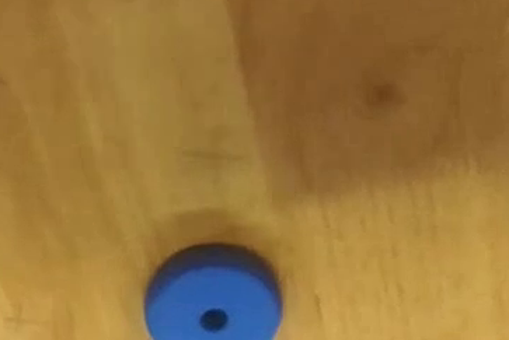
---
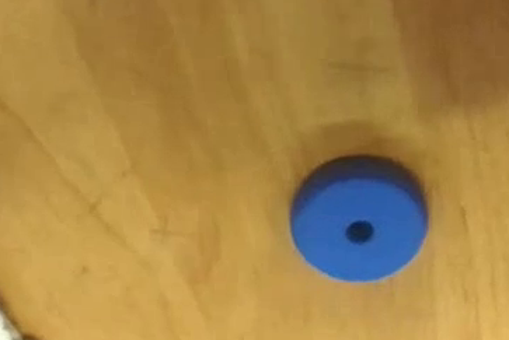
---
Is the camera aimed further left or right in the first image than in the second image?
Right.
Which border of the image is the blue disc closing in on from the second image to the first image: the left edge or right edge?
Left edge.
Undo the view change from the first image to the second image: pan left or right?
Right.
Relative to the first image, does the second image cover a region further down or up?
Down.
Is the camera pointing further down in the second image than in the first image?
Yes.
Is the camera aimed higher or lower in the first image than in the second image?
Higher.
